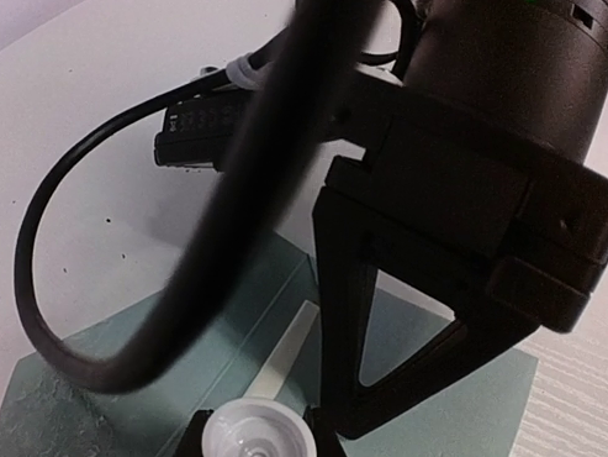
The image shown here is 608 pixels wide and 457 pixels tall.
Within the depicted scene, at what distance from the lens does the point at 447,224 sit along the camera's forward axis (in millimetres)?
76

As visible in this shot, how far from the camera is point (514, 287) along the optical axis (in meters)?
0.068

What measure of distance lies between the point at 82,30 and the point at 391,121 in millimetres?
414

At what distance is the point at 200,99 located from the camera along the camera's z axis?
13.0 cm

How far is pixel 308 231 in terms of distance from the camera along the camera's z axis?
0.192 meters

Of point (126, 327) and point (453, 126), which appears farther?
point (126, 327)

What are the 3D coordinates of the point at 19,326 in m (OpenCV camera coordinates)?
(-0.130, 0.047, 0.159)

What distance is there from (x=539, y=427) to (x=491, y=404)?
0.023 m

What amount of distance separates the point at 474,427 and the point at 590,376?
6.0 cm

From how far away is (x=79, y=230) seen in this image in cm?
19.4

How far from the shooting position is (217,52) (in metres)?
0.302

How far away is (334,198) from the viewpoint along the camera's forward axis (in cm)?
10.1

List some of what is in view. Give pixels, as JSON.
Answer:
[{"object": "black cable", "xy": [236, 171]}]

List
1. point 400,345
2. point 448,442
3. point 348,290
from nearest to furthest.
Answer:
point 348,290
point 448,442
point 400,345

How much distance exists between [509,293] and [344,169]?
0.047 metres

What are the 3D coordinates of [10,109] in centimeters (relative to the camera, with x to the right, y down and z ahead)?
(-23.7, -9.6, 27.2)

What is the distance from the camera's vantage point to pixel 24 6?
0.377 metres

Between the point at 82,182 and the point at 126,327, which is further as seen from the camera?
the point at 82,182
